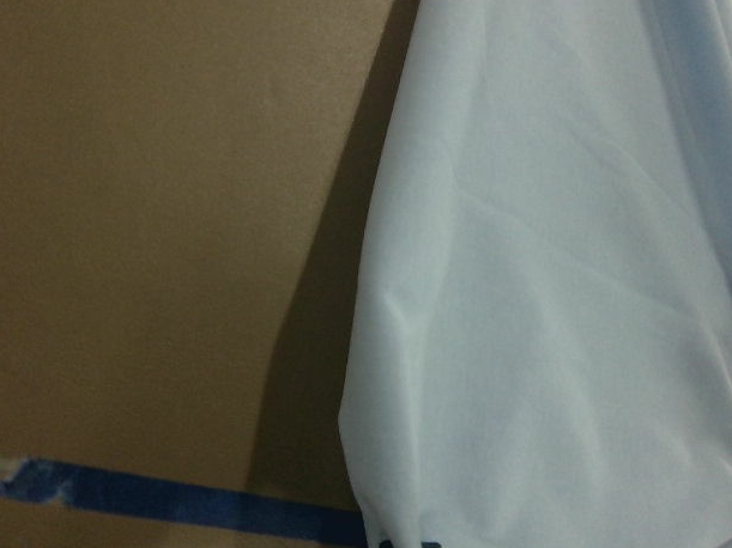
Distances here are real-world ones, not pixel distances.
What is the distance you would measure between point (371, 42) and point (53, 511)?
16.2 centimetres

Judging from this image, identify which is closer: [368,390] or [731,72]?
[368,390]

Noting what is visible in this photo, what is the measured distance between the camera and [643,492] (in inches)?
9.40

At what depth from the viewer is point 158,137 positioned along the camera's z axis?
150mm

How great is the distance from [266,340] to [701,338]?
0.221 m

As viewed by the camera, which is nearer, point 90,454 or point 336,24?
point 90,454

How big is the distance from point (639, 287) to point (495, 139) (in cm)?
10.0

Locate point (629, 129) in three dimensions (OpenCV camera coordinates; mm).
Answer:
(119, -65, 250)

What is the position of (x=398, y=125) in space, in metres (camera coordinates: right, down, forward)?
(0.011, -0.050, 0.186)

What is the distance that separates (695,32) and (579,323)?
0.565 feet

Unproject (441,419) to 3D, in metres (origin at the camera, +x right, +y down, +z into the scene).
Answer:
(0.025, 0.049, 0.188)

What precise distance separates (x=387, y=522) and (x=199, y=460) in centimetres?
5.3

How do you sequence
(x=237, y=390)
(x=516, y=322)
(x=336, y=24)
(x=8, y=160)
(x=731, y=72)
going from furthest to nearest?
(x=731, y=72) → (x=516, y=322) → (x=336, y=24) → (x=237, y=390) → (x=8, y=160)

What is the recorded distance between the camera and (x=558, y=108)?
227 mm

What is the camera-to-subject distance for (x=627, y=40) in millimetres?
253

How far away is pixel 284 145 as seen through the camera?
0.168 m

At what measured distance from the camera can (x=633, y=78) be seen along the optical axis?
0.254 meters

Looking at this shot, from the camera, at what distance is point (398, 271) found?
0.174 metres

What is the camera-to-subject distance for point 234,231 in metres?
0.158

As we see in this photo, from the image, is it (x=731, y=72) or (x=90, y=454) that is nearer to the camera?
(x=90, y=454)

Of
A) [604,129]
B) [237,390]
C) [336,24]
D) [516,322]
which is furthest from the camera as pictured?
[604,129]

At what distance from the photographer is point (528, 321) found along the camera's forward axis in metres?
0.211

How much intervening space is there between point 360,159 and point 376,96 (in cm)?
2.3
